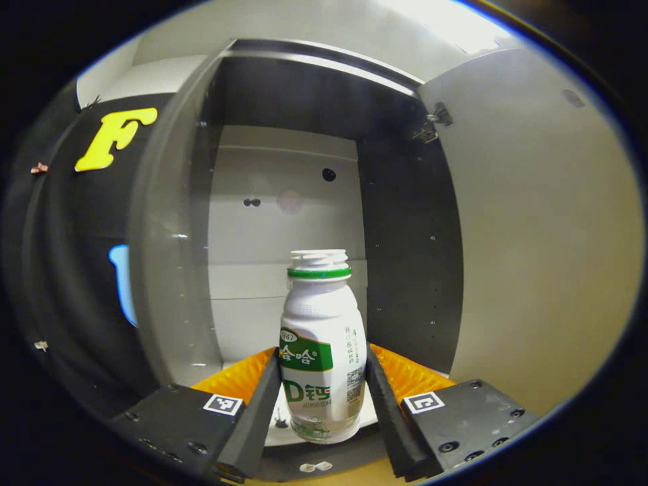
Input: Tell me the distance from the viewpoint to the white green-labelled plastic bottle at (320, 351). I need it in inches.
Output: Around 3.8 inches.
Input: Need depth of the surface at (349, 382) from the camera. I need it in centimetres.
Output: 10.1 centimetres, roughly.
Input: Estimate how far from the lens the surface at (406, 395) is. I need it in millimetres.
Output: 72 millimetres from the camera.
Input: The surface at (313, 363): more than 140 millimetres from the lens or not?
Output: no
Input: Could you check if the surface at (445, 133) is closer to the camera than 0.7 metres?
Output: yes
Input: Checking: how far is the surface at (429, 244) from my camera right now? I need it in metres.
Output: It's about 0.342 metres away.
